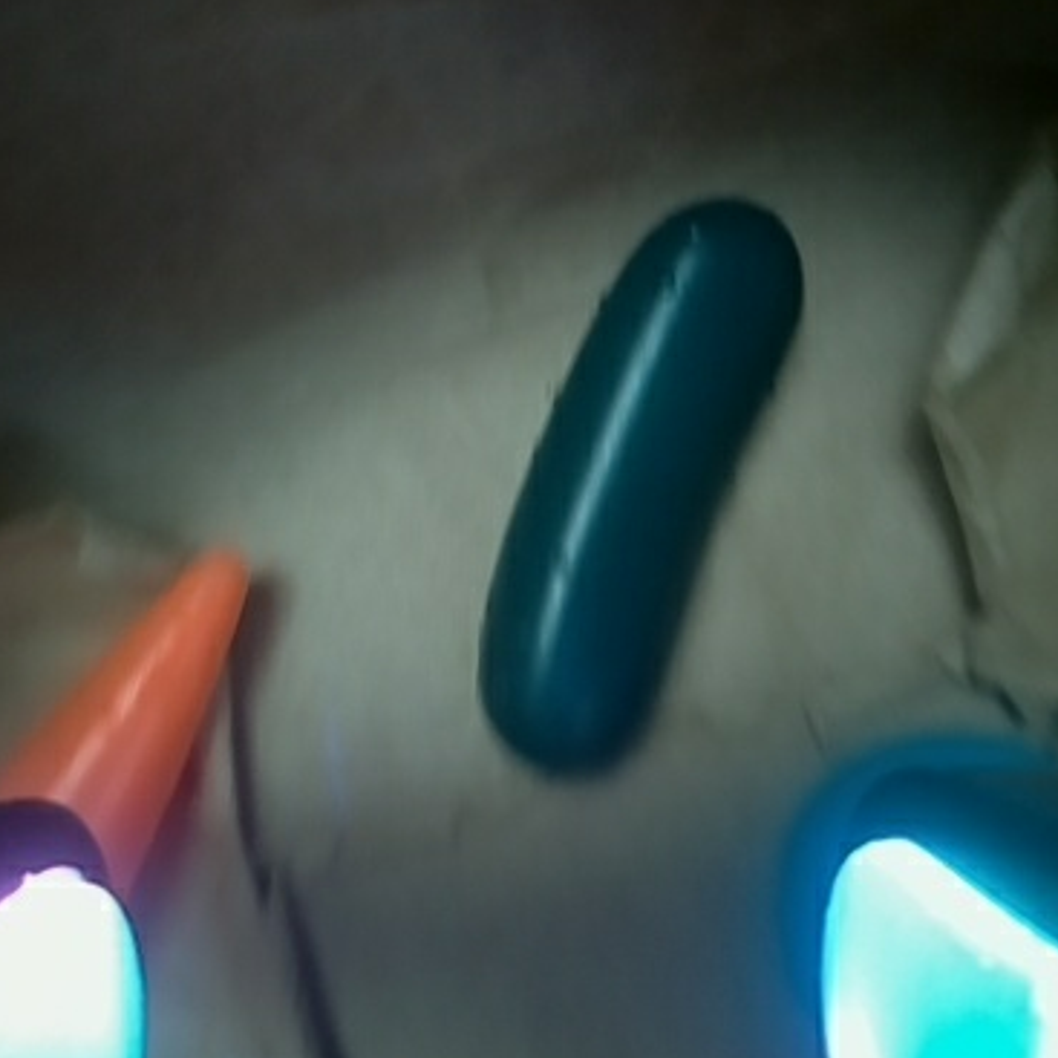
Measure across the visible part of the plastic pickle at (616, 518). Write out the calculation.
Physical span ≈ 7.4 cm
Edges: (524, 760), (738, 200)
Apparent span = sqrt((738 - 524)^2 + (760 - 200)^2) = 599 px
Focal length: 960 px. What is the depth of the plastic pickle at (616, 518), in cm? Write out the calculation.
Depth = focal length * physical span / apparent span = 960 * 7.4 / 599 = 11.9 cm
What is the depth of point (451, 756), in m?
0.127
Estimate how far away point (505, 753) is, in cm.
12.6
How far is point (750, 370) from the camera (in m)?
0.116
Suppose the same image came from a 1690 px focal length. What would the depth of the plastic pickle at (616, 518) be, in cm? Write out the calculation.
Depth = focal length * physical span / apparent span = 1690 * 7.4 / 599 = 20.9 cm
